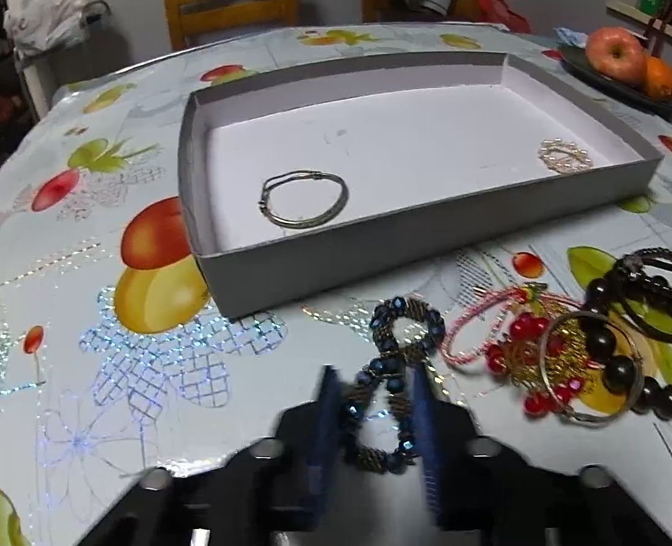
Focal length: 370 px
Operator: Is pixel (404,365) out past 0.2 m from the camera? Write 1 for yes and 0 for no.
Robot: 0
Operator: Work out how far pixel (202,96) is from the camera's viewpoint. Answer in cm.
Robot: 24.8 cm
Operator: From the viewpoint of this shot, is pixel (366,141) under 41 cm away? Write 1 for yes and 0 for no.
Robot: 1
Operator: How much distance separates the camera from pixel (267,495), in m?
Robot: 0.065 m
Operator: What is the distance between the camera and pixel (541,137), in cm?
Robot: 24.8 cm
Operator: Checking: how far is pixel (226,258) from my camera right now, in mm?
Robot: 126 mm
